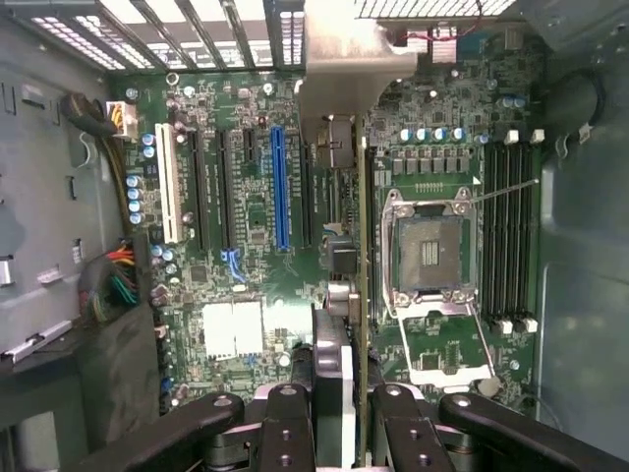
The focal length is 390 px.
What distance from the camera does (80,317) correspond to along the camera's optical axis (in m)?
0.232

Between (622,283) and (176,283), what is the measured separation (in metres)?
0.303

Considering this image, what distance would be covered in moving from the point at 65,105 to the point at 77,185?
47 millimetres

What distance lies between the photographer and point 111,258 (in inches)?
9.97

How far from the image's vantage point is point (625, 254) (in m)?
0.229

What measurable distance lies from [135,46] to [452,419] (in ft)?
0.829

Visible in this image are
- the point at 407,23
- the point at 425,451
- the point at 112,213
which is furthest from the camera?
the point at 112,213

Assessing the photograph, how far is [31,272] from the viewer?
0.639 ft

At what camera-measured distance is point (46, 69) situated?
21.3cm

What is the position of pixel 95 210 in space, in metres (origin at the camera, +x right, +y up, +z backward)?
(-0.147, 0.020, -0.260)

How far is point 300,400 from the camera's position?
0.330 feet

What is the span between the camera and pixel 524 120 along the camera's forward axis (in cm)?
29.8

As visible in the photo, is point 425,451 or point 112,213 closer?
point 425,451

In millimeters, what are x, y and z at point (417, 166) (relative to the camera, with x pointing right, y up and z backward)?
(80, 57, -298)

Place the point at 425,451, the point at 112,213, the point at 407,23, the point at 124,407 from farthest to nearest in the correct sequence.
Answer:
the point at 112,213 → the point at 407,23 → the point at 124,407 → the point at 425,451

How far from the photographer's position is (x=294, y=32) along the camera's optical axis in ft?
0.718

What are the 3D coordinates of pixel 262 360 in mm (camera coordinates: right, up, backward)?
(-41, -97, -312)

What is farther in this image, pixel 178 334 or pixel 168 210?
pixel 178 334

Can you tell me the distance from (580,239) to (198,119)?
288 mm

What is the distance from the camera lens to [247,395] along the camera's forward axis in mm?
317

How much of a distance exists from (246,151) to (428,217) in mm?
148

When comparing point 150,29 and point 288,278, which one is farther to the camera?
point 288,278

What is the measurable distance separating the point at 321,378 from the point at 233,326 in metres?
0.205
